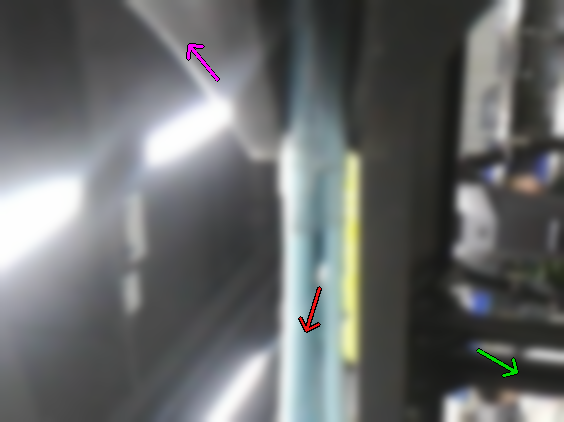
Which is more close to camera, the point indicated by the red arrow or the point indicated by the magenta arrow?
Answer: The point indicated by the magenta arrow.
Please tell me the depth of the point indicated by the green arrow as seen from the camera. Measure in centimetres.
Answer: 197.3cm.
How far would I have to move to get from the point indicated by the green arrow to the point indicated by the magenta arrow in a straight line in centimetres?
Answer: 202.5cm.
